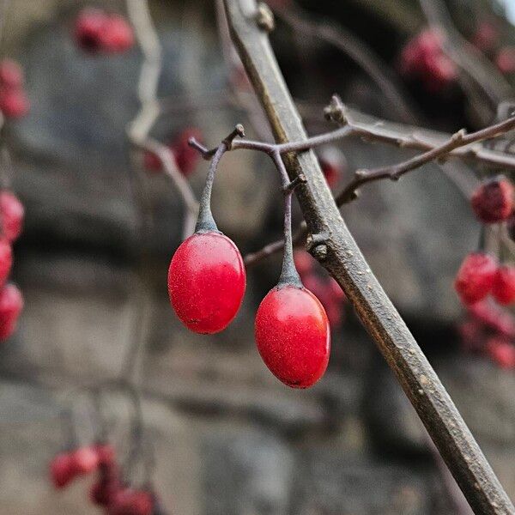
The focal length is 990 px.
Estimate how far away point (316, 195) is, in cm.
10.9
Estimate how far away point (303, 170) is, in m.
0.111
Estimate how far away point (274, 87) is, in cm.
12.5
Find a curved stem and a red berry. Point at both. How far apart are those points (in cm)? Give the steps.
Curved stem: at (287, 254), depth ≈ 10.7 cm
Red berry: at (207, 281), depth ≈ 10.3 cm
Gap in the image plane ≈ 0.9 cm
Depth gap = 10.7 - 10.3 = 0.4 cm
Total distance = √(gap in the image plane² + depth gap²) = √(0.9² + 0.4²) = 1.0 cm
